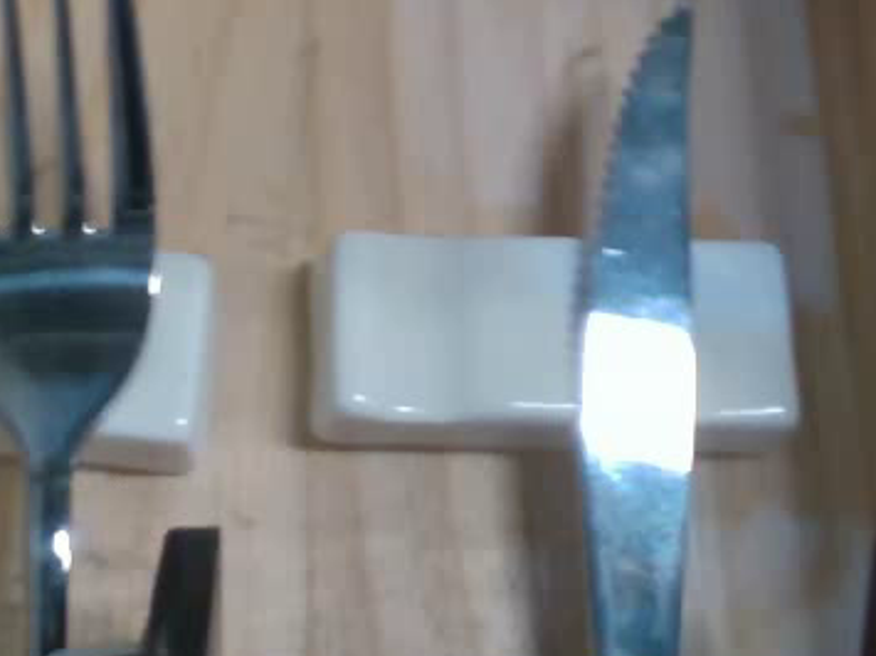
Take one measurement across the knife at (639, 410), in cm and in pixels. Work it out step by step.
Physical size ≈ 1.7 cm
Opposite edges: (581, 410), (697, 410)
Size in pixels = 697 − 581 = 116 px
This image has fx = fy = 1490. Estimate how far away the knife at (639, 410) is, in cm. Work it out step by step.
Depth = focal length × physical size / size in pixels = 1490 × 1.7 / 116 = 21.8 cm
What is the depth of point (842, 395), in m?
0.249
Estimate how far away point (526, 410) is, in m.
0.229
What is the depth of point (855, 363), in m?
0.250
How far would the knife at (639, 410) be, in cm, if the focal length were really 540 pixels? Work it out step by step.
Depth = focal length × physical size / size in pixels = 540 × 1.7 / 116 = 7.9 cm
